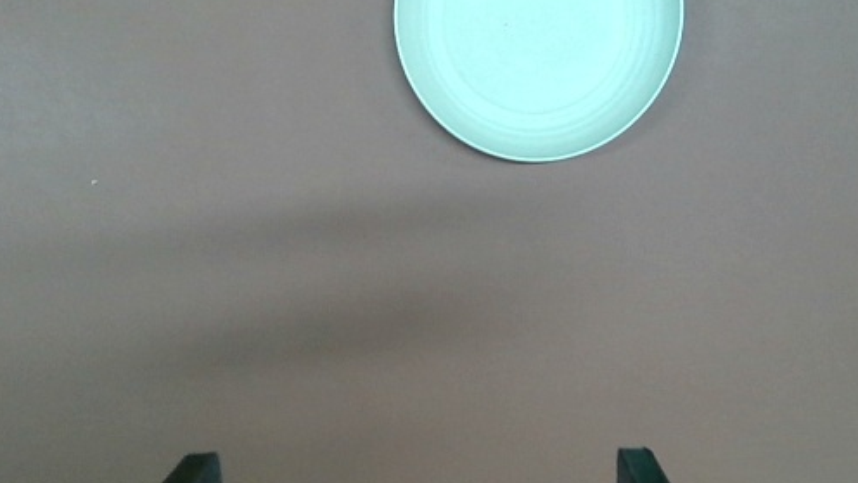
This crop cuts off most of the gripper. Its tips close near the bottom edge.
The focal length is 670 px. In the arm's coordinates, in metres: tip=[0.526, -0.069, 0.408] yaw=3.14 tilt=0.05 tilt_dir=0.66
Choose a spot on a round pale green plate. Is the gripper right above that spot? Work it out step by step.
Round pale green plate: pixel (538, 12)
Going straight down, the gripper lands at: (467, 218)
Gap right in the picture ≈ 0.060 m
Gap up in the picture ≈ 0.166 m
Picture right, in the arm's axes = (cos(yaw), sin(yaw)) = (cos(3.14), sin(3.14)) = (-1.000, 0.002)
Picture up, in the arm's axes = (-sin(yaw), cos(yaw)) = (-0.002, -1.000)
Move = gap right * picture right + gap up * picture up = 0.060 * (-1.000, 0.002) + 0.166 * (-0.002, -1.000) = (-0.060, -0.166) m
Goal = tip + move = (0.526, -0.069) + (-0.060, -0.166) = (0.466, -0.235) m
Length of the move = sqrt((-0.060)^2 + (-0.166)^2) = 0.177 m
Lined up (within 0.02 m)? 0.177 >= 0.02, so no
